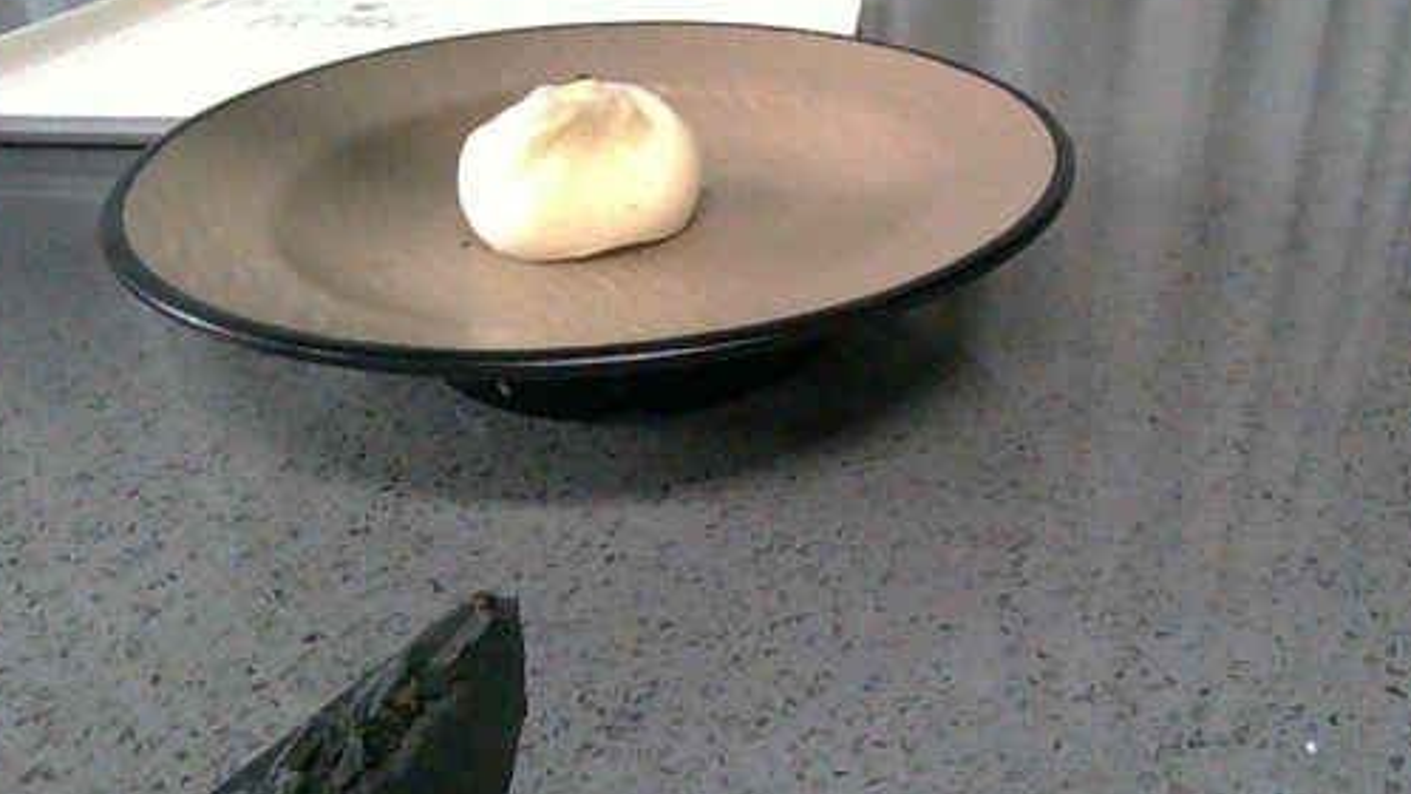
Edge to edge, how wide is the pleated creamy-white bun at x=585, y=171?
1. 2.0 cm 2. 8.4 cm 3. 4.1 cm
3.

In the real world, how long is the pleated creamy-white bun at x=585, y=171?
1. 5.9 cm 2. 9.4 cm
1.

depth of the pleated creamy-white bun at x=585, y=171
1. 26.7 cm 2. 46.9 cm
1.

